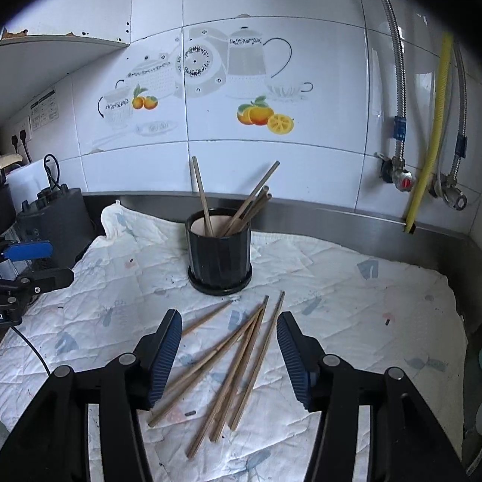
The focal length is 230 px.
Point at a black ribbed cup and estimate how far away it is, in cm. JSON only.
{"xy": [221, 270], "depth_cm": 35.4}
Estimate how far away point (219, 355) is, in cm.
28.1
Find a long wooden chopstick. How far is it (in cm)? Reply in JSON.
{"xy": [264, 179], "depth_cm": 36.5}
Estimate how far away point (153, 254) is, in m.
0.477
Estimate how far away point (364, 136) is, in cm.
30.9
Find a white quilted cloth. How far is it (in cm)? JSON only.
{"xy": [380, 314], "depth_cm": 31.2}
